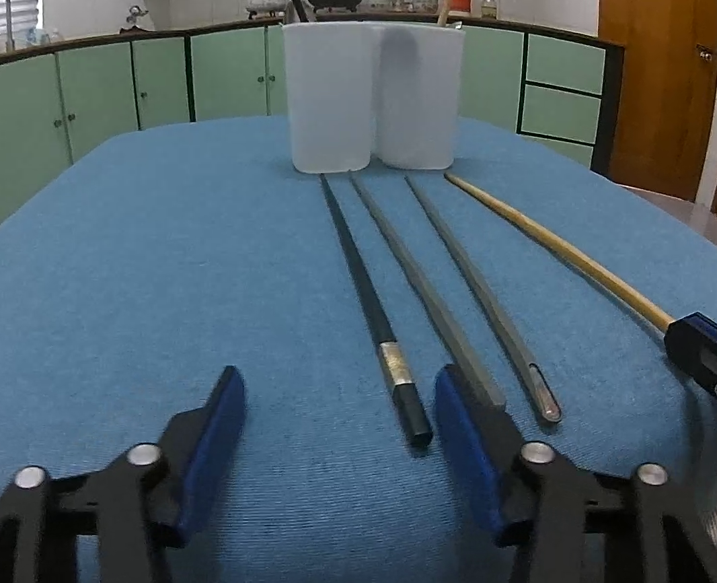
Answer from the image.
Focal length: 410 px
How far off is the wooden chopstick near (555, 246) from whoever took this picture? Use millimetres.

218

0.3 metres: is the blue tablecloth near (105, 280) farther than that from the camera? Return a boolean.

False

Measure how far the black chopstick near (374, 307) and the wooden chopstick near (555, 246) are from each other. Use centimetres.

12.3

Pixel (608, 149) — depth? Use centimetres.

155.6

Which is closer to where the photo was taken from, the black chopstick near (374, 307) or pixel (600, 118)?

black chopstick near (374, 307)

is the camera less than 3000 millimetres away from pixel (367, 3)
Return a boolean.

True

